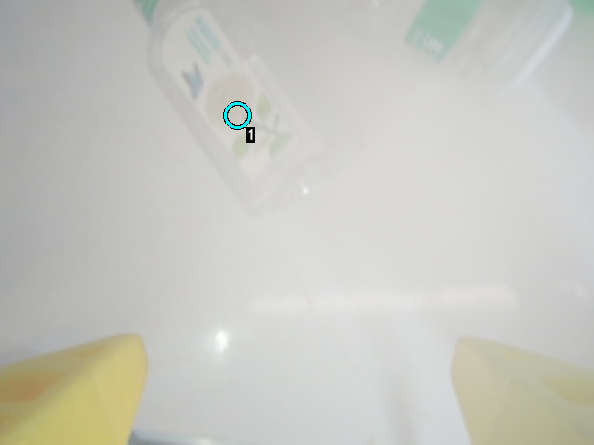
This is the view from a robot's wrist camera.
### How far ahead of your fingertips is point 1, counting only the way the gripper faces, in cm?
Approx. 9.1 centimeters.

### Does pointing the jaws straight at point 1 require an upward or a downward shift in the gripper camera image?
Up.

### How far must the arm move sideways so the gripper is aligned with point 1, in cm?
2.7 centimeters left.

